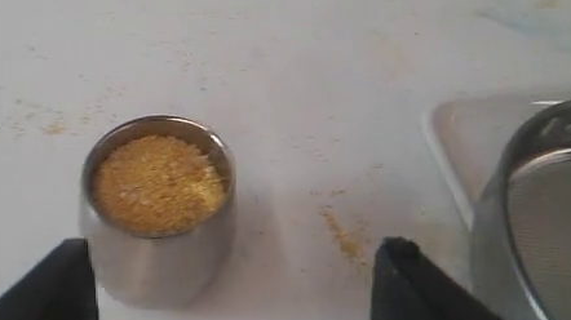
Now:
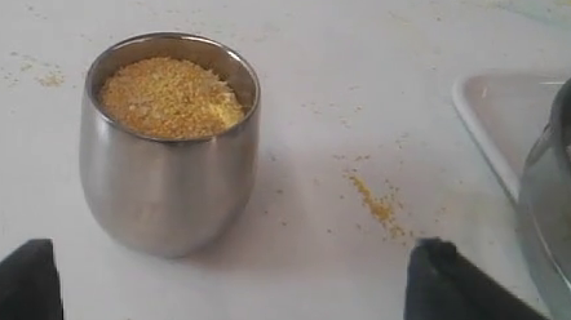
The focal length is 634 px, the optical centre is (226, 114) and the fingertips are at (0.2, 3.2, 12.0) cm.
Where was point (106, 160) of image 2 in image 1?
[100, 247]
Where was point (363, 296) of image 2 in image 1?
out of view
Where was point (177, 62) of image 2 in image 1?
[163, 140]
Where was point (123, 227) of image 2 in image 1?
[119, 292]
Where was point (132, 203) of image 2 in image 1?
[125, 281]
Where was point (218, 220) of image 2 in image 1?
[201, 283]
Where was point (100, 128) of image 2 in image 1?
[94, 220]
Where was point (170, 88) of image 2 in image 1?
[157, 171]
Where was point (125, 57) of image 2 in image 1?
[117, 140]
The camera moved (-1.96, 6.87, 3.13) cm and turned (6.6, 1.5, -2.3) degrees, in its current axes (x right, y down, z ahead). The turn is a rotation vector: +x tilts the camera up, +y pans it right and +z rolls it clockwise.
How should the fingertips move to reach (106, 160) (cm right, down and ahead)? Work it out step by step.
In image 1: (100, 247)
Lens distortion: small
Corrected for the turn = (100, 247) rotated by (-6.6, -1.5, 2.3) degrees = (71, 321)
Disparity in y = 321 − 160 = 161 px
Pixels from centre = 321 − 114 = 207 px
Depth = (focal length × move down − pixels from centre × move ahead) / disparity = (634 × 6.87 − 207 × 3.13) / 161 = (4355.58 − 647.91) / 161 = 3707.67 / 161 = 23.0 cm
Right of the camera = (x − centre x) × depth / focal length = (106 − 226) × 23.0 / 634 = -4.4 cm
Down from the camera = (y − centre y) × depth / focal length = (160 − 114) × 23.0 / 634 = 1.7 cm
From the fingertips = (right, down, depth) − fingertips = (-4.4, 1.7, 23.0) − (0.2, 3.2, 12.0) = (-4.6, -1.5, 11.0) cm
Between the fingers? no
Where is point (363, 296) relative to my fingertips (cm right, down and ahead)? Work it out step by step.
In image 1: out of view, so can't triangulate
Estimated depth ≈ 27.0 cm
Right of the camera = (x − centre x) × depth / focal length = (363 − 226) × 27.0 / 634 = 5.8 cm
Down from the camera = (y − centre y) × depth / focal length = (296 − 114) × 27.0 / 634 = 7.8 cm
From the fingertips = (right, down, depth) − fingertips = (5.8, 7.8, 27.0) − (0.2, 3.2, 12.0) = (5.6, 4.6, 15.0) cm
Between the fingers? no
